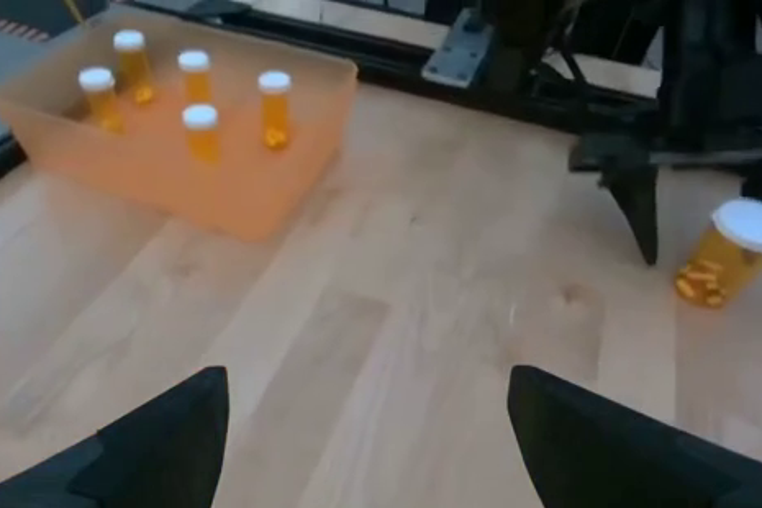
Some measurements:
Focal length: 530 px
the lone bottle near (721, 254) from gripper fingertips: 35.6 centimeters.
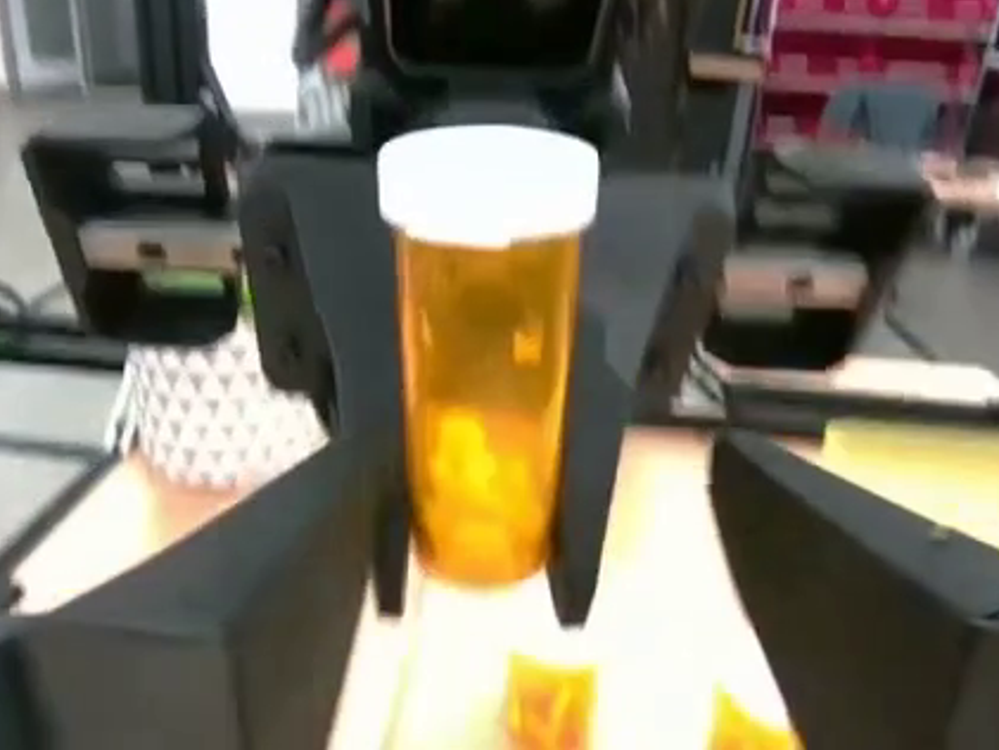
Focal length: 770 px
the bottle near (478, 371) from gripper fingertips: 2.1 centimeters.
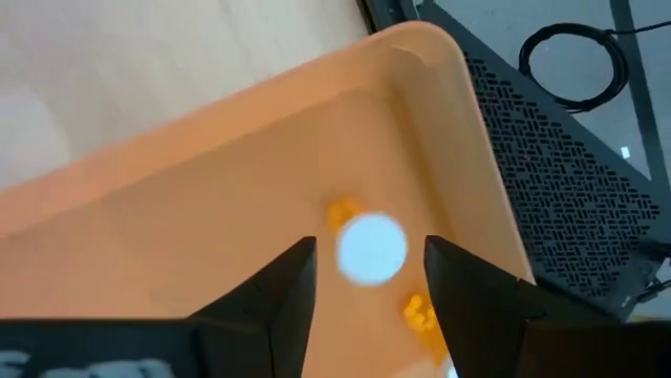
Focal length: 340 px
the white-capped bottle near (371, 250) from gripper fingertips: 1.9 centimeters.
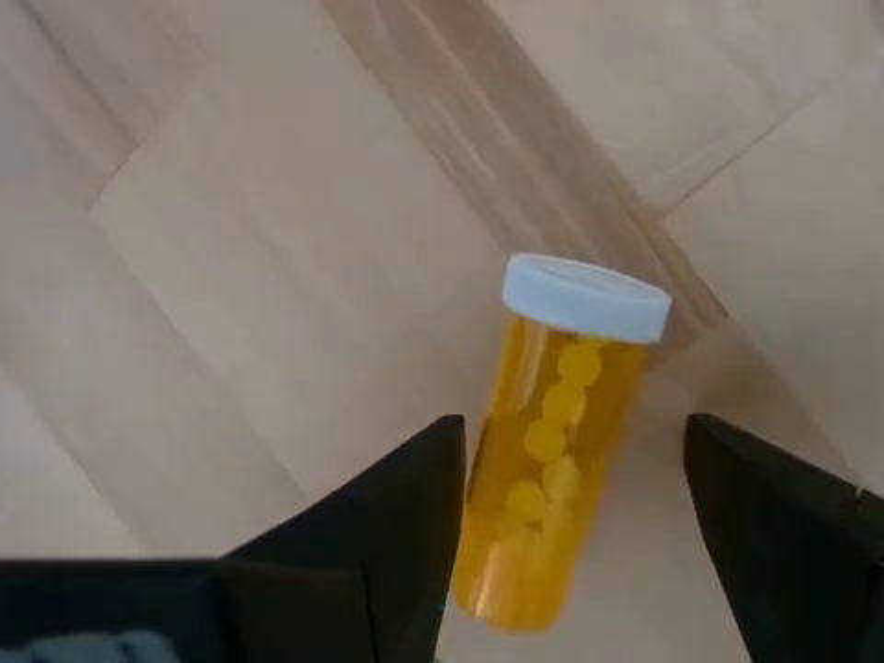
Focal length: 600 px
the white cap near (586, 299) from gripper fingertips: 3.3 centimeters.
